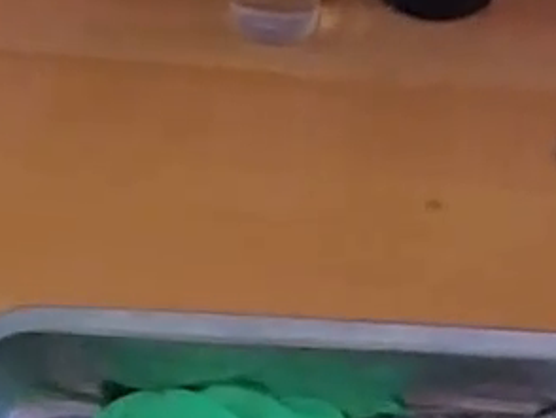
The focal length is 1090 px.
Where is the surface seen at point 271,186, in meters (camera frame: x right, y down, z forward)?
(-0.003, -0.011, 0.552)

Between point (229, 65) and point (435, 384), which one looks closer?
point (435, 384)

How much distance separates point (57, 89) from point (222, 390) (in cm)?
21.7

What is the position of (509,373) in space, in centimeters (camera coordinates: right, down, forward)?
(9.5, 6.8, 45.1)

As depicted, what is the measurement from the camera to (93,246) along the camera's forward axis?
0.513 metres

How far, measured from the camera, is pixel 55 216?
0.518 meters

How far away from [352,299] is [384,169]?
0.083 m

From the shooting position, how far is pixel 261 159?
562 millimetres

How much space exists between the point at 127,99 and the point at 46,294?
13.0cm

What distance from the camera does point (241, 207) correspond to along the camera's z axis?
0.543 m

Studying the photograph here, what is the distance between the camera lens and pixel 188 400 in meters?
0.418

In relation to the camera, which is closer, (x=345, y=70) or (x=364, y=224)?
(x=364, y=224)

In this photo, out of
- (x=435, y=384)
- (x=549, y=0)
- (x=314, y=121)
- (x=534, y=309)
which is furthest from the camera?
(x=549, y=0)

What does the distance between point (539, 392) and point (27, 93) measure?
294 mm

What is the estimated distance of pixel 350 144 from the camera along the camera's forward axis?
0.570 metres

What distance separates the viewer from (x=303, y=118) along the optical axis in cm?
57.9

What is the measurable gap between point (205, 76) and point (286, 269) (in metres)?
0.130

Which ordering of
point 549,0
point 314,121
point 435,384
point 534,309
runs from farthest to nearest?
point 549,0
point 314,121
point 534,309
point 435,384

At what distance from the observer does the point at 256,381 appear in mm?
426

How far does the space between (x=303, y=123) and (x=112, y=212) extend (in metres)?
0.115

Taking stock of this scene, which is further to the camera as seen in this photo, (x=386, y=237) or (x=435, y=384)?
(x=386, y=237)

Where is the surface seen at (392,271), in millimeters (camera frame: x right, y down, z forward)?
(55, 30, 524)

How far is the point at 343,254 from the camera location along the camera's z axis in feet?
1.735
